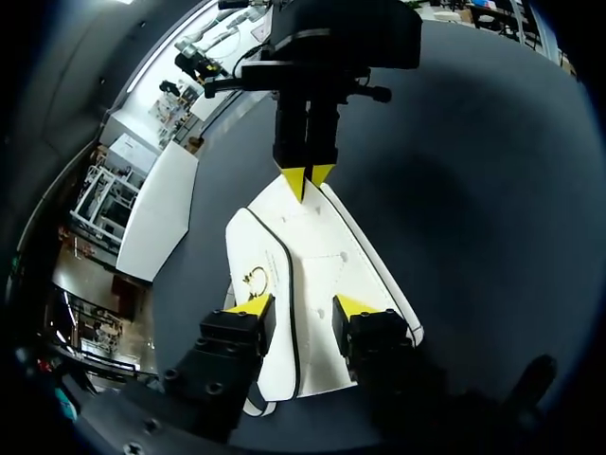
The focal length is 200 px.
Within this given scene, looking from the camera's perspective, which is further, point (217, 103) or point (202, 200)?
point (217, 103)

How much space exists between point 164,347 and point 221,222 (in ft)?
1.16

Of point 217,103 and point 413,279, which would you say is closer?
point 413,279

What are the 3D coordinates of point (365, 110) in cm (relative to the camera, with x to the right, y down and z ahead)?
(9.9, -18.0, 26.5)

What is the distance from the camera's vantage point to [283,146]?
149mm

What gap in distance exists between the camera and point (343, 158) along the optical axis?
0.814ft

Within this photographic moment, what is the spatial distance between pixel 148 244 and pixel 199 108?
1.17 meters

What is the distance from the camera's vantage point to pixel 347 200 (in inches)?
8.64

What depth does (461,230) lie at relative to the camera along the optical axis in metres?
0.14

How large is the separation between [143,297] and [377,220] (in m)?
4.50

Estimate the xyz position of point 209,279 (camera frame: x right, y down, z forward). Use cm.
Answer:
(-16.0, 9.2, 31.1)

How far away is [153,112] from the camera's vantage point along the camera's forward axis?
3.35 meters

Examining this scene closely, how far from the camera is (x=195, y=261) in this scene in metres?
0.37

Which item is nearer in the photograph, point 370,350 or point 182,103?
point 370,350

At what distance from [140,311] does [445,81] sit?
193.28 inches

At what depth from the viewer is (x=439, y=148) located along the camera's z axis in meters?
0.17

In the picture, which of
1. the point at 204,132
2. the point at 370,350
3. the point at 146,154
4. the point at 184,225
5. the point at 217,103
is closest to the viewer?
the point at 370,350

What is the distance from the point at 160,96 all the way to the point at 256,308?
561.9 cm

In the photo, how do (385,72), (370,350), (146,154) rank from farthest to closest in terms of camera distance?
(146,154) > (385,72) > (370,350)

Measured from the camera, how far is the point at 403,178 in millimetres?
188

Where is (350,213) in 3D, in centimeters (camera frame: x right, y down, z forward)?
(5.1, -1.3, 20.9)

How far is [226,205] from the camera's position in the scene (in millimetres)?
375

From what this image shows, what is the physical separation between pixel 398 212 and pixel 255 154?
32.4cm
